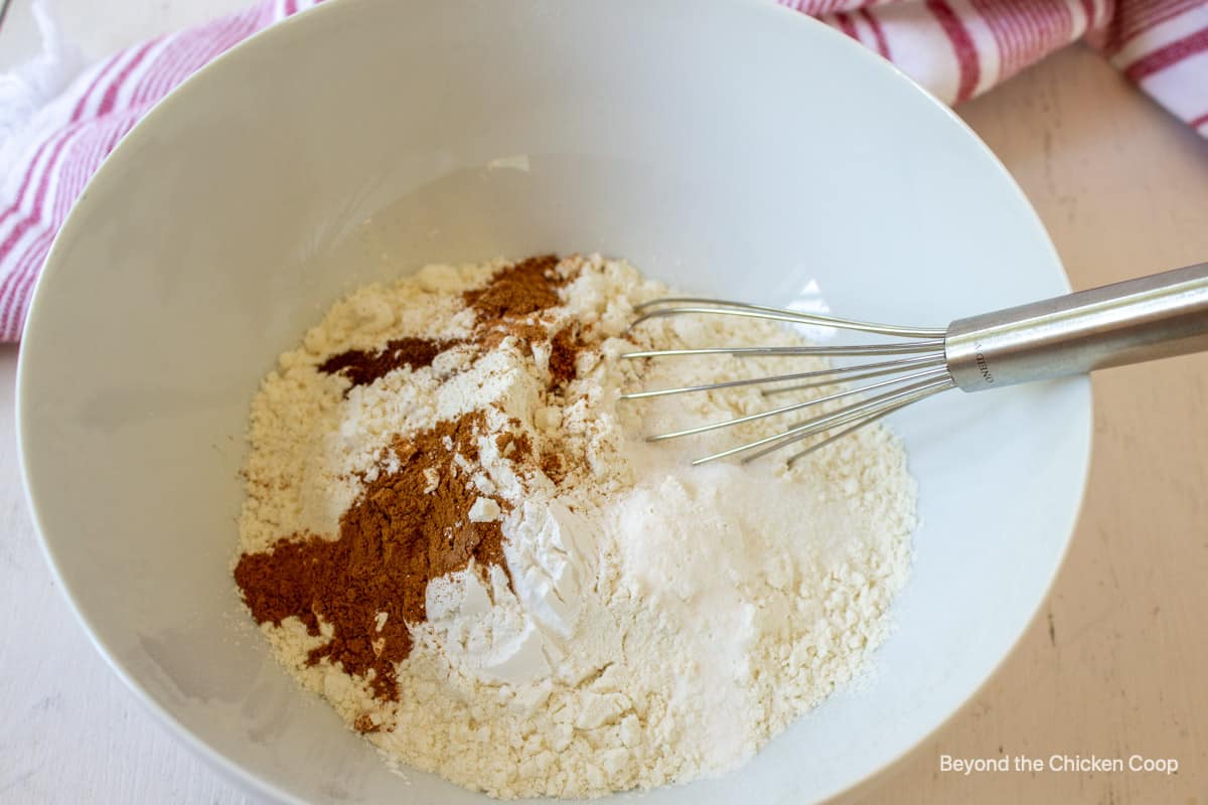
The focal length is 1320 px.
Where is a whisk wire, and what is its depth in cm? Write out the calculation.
Position in the image: (887, 393)
Endpoints: (623, 355), (954, 381)
Size in pixels = √((954 - 623)² + (381 - 355)²) = 332 px
Real size ≈ 8.5 cm
Depth = focal length × real size / size in pixels = 1320 × 8.5 / 332 = 33.8 cm
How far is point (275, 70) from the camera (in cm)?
34.5
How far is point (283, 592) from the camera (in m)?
0.329
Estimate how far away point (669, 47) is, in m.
0.365
